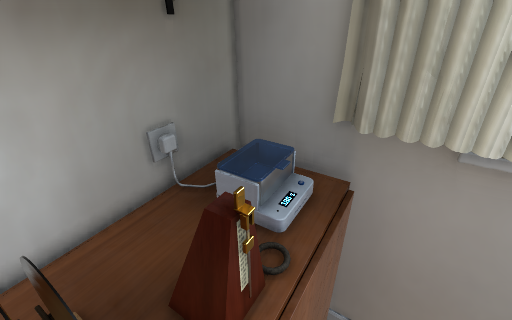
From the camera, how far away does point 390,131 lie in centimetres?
58.6

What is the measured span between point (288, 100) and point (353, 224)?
1.541 feet

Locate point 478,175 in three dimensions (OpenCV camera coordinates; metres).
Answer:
(0.533, 0.037, 0.603)

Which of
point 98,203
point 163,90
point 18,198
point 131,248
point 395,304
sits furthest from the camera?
point 395,304

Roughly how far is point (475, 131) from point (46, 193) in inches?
32.67

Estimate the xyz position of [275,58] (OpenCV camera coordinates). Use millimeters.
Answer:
(59, -305, 757)

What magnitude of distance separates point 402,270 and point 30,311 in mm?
949

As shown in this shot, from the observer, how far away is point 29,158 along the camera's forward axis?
43.2 cm

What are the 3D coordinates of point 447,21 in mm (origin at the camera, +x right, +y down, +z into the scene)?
(346, -250, 455)

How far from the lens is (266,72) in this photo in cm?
79.3

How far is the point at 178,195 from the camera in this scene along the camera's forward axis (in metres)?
0.671

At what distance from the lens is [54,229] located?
49.4 centimetres

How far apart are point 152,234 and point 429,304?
0.895 m

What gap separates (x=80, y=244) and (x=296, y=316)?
457 millimetres

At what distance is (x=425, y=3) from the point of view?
475 mm

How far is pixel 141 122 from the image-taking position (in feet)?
1.953

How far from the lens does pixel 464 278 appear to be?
726 millimetres

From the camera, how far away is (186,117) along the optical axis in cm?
71.1

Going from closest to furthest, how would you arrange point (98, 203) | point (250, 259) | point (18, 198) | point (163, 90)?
point (250, 259) → point (18, 198) → point (98, 203) → point (163, 90)

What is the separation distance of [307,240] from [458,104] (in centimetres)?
41.3

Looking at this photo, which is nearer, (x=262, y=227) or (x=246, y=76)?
(x=262, y=227)

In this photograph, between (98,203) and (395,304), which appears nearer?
(98,203)

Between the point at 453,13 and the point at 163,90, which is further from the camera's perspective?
the point at 163,90
